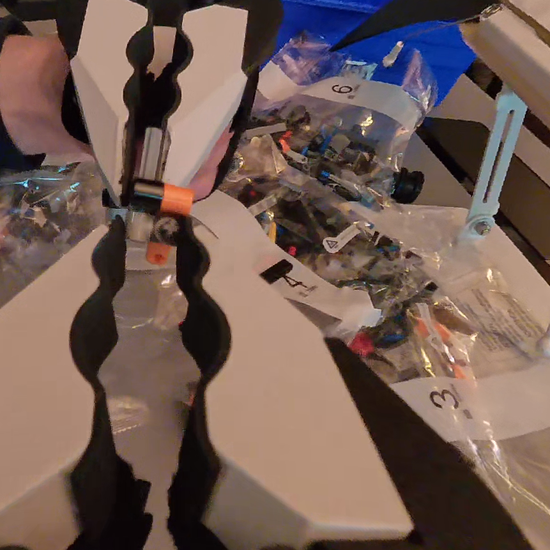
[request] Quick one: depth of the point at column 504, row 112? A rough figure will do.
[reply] The depth is 0.43 m.
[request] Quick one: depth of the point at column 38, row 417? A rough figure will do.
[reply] The depth is 0.07 m.
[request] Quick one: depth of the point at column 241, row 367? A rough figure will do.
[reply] The depth is 0.09 m.
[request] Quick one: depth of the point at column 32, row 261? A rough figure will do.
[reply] The depth is 0.33 m.
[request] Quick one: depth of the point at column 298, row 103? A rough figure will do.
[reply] The depth is 0.56 m.
